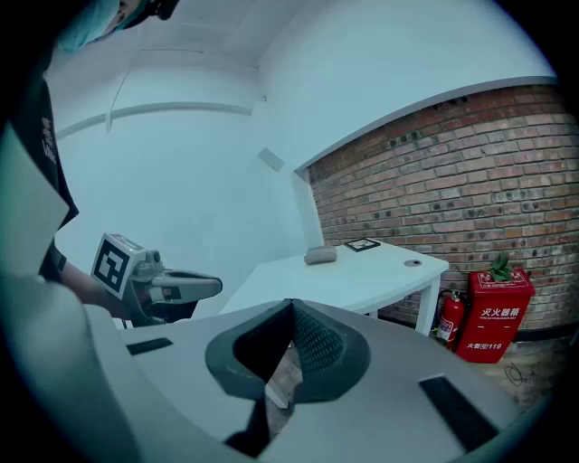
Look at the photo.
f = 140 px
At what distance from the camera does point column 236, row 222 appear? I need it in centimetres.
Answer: 93.2 cm
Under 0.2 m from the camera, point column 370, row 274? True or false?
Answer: False
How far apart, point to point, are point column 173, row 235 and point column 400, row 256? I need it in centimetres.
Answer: 120.1 cm
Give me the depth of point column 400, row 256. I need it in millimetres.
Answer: 474 mm
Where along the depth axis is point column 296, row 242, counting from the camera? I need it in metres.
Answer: 1.195 m
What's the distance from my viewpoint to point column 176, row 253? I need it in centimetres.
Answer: 69.3 cm
